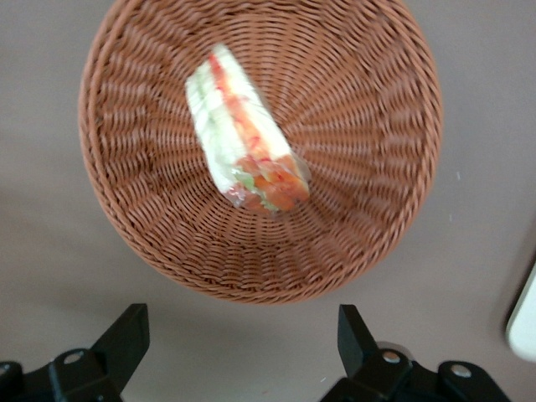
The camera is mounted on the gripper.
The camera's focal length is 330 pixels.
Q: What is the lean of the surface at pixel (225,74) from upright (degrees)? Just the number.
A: 41
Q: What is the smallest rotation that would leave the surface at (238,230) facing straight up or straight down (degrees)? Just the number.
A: 12
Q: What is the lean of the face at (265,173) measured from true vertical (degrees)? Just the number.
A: 61
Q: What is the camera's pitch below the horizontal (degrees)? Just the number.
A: 76
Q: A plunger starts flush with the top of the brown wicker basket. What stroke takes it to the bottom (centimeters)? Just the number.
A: 4.4
